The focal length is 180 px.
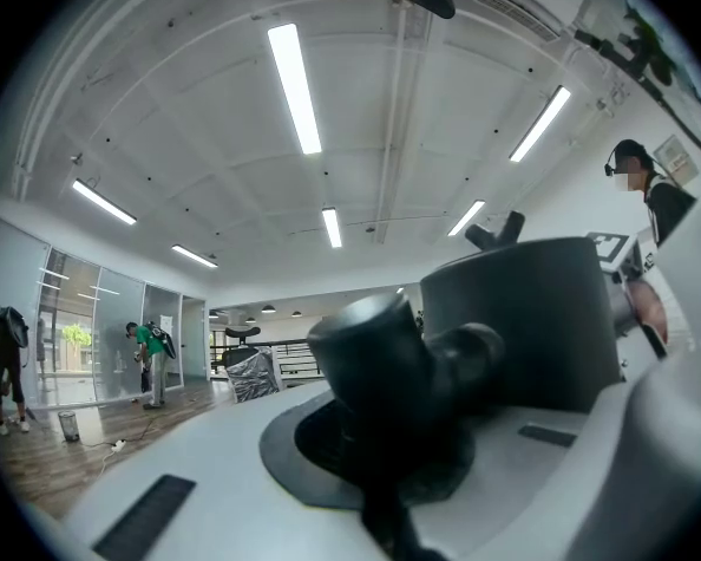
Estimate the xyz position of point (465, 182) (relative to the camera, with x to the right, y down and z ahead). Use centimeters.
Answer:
(218.8, -190.7, 281.3)

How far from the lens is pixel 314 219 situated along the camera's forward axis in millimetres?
3991

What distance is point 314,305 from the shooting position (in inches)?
228.01

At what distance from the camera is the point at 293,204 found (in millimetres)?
3516

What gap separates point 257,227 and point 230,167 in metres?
1.732

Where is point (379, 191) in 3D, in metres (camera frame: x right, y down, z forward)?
(0.556, -1.741, 3.265)

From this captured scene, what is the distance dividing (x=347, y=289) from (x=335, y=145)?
3221 mm

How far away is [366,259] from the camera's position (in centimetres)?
477.7

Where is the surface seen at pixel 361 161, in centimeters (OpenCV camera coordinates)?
(17.0, -195.3, 260.8)

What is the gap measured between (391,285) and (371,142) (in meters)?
3.257

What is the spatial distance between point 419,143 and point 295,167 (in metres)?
1.997

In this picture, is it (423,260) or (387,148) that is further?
(423,260)

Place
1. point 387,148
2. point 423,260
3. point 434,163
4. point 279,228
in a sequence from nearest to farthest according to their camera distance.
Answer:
point 387,148, point 434,163, point 279,228, point 423,260

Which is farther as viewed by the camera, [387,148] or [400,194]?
[400,194]

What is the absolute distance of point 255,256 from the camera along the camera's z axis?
496.1 cm

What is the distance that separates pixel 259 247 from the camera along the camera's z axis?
4.722 meters

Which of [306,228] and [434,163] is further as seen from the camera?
[306,228]

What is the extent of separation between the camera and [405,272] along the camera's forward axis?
15.162ft

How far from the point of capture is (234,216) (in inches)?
139.52

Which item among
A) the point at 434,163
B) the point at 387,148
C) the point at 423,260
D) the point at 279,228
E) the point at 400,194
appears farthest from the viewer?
the point at 423,260

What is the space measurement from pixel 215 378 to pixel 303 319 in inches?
138.20

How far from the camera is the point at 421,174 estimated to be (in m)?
2.752

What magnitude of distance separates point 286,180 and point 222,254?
3378 millimetres
